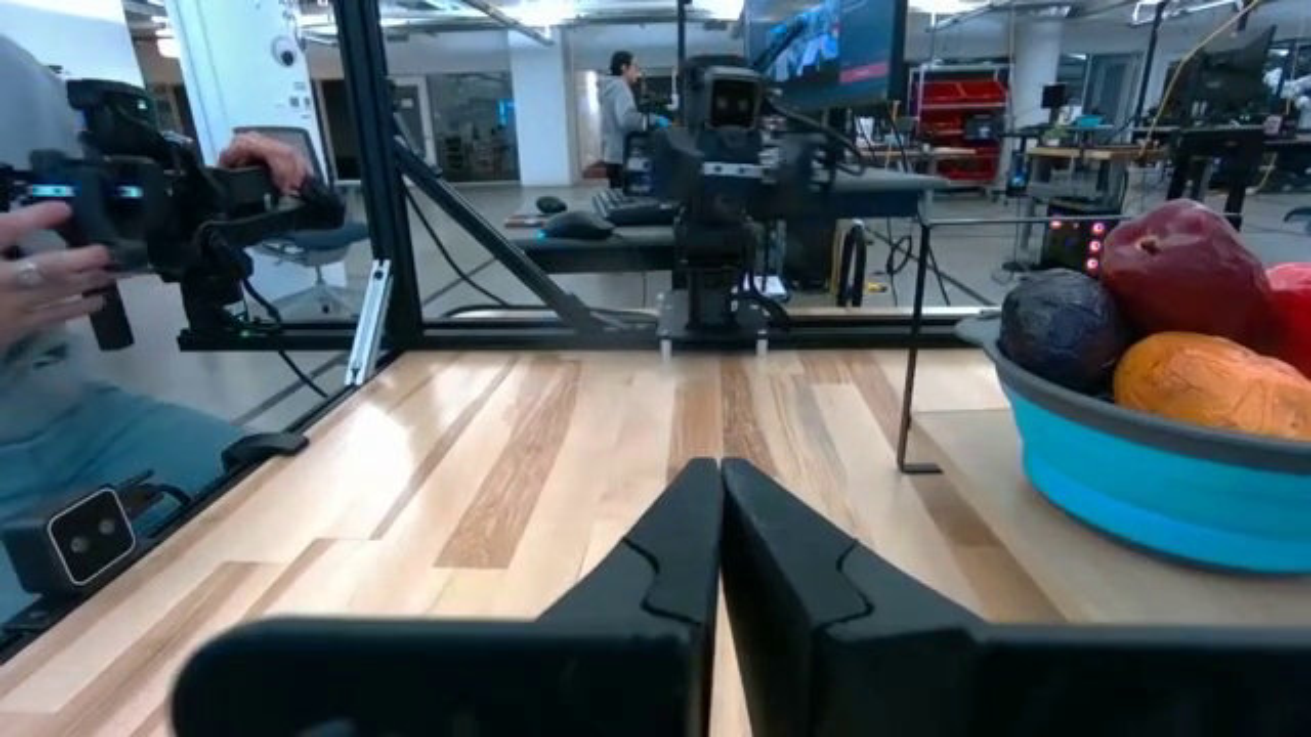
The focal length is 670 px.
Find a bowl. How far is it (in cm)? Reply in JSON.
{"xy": [1191, 490], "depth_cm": 27.6}
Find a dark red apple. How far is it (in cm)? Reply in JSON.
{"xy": [1185, 279], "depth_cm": 30.2}
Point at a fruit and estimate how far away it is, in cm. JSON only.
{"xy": [1195, 379], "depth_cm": 27.6}
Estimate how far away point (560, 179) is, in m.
4.392
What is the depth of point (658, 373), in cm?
68.8
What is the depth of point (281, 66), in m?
3.535
